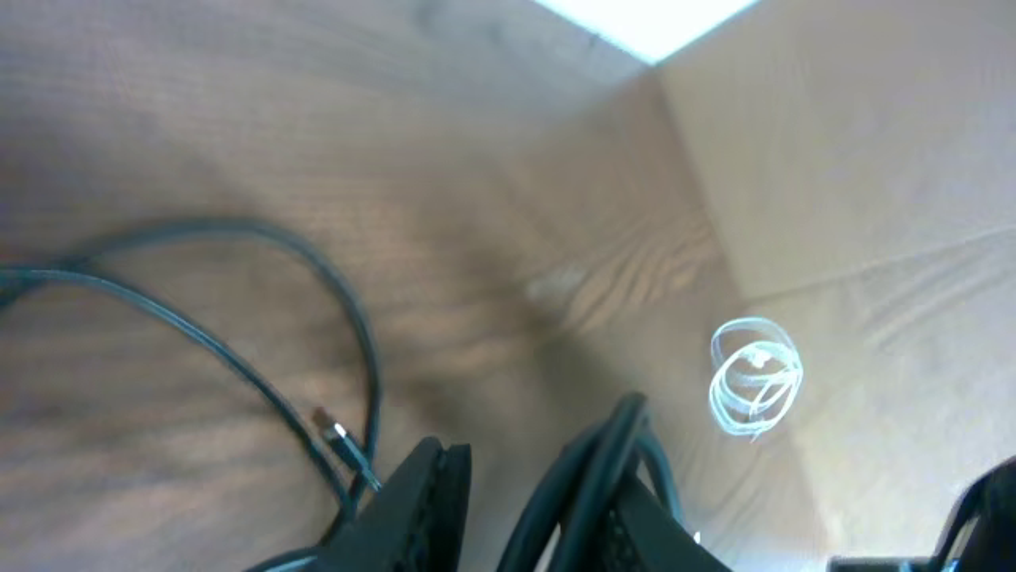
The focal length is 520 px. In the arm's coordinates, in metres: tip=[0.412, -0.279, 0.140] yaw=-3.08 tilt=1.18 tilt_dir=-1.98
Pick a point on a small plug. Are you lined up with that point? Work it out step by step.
Small plug: pixel (343, 445)
Spot straight below the gripper: (199, 514)
Error right in the picture ≈ 0.052 m
Error up in the picture ≈ 0.033 m
Picture right, in the arm's axes = (cos(yaw), sin(yaw)) = (cos(-3.08), sin(-3.08)) = (-0.998, -0.062)
Picture up, in the arm's axes = (-sin(yaw), cos(yaw)) = (0.062, -0.998)
Move = error right × picture right + error up × picture up = 0.052 × (-0.998, -0.062) + 0.033 × (0.062, -0.998) = (-0.050, -0.036) m
Goal = tip + move = (0.412, -0.279) + (-0.050, -0.036) = (0.362, -0.315) m
Distance to move = √((-0.050)² + (-0.036)²) = 0.062 m
Lined up (within 0.02 m)? 0.062 ≥ 0.02, so no
